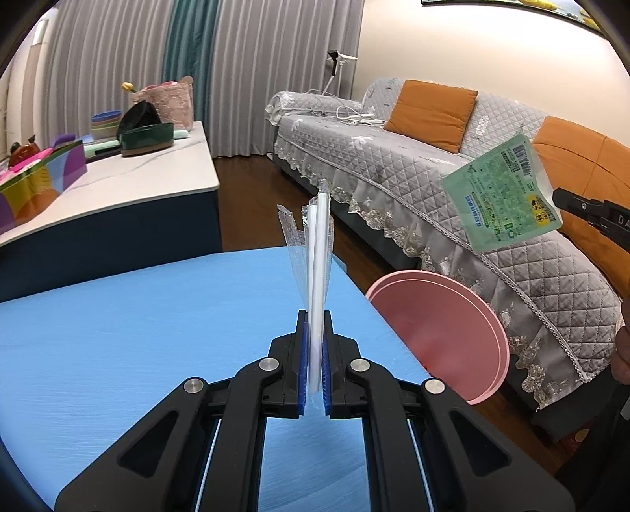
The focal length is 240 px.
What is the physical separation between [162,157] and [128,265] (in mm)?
244

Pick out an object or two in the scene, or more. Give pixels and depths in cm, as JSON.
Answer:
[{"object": "pink trash bin", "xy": [445, 327], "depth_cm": 40.4}, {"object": "blue table", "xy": [138, 315], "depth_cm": 20.7}, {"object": "green printed pouch", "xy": [500, 193], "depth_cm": 18.5}]

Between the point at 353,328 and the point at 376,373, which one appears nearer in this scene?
the point at 376,373

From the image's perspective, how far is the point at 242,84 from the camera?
1563mm

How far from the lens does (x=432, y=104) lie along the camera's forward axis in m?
1.006

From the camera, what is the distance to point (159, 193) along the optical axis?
231 millimetres

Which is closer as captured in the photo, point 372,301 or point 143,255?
point 143,255

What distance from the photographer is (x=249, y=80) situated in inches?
61.43

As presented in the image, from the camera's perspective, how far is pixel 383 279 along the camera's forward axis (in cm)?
36.5

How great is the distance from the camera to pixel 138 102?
0.445m

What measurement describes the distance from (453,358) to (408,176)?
1.595ft

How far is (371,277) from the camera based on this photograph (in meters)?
0.815

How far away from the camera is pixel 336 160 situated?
3.008ft

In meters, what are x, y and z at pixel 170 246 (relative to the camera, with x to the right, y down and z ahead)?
(-0.182, -0.013, 0.267)

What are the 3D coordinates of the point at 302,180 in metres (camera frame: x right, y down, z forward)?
(-0.071, -0.407, 1.255)

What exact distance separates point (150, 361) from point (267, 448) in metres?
0.131

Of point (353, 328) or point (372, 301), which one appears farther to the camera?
point (372, 301)

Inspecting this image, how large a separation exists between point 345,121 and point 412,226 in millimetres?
988
